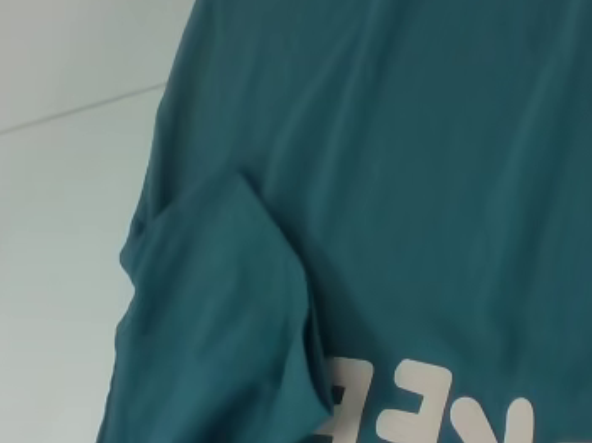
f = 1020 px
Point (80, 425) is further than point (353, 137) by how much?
7.2 centimetres.
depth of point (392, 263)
42.4 centimetres.
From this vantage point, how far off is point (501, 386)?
36.0 centimetres.
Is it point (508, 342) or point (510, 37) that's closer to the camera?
Point (508, 342).
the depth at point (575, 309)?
35.1 centimetres.
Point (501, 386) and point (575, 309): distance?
3.8 centimetres.
